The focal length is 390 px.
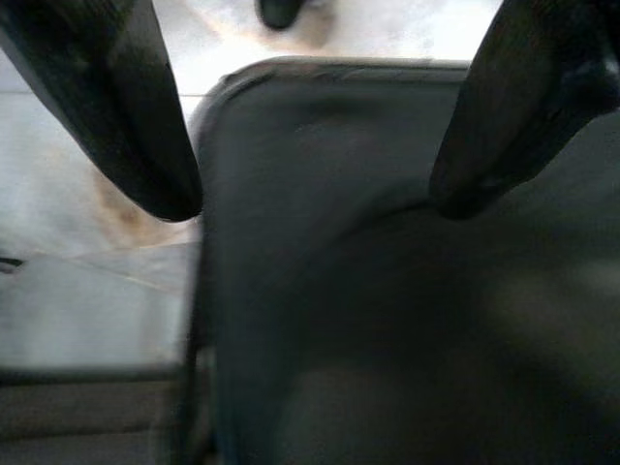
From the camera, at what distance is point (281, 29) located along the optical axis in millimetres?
605

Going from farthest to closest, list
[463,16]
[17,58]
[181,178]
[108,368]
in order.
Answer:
[108,368] > [463,16] > [181,178] > [17,58]

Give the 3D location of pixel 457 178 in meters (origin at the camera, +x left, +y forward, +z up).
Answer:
(-0.035, 0.090, 0.014)

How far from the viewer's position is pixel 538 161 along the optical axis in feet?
0.235

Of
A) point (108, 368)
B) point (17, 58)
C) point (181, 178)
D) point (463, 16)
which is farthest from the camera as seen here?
point (108, 368)

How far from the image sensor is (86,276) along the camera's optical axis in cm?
72.5

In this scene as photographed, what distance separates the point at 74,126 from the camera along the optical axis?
0.062 metres

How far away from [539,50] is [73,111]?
7.5 centimetres

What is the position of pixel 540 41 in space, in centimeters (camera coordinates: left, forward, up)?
(-3.7, 6.2, 3.2)

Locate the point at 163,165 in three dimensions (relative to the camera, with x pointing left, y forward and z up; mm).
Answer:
(29, 75, 14)

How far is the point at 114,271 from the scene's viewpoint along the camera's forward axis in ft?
2.362

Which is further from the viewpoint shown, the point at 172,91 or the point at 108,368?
the point at 108,368

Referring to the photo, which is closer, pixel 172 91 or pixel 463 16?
pixel 172 91

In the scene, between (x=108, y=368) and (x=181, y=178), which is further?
(x=108, y=368)

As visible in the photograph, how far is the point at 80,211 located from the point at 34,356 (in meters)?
0.368

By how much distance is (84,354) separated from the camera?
0.798 meters

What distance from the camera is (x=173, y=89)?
3.06 inches

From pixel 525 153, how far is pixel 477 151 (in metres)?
0.011

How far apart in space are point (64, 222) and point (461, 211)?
2.493 ft

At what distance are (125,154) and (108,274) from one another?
0.749 meters

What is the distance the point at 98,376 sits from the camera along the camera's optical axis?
2.527 feet

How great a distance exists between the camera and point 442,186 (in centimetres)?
9.9

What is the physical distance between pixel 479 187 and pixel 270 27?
616mm
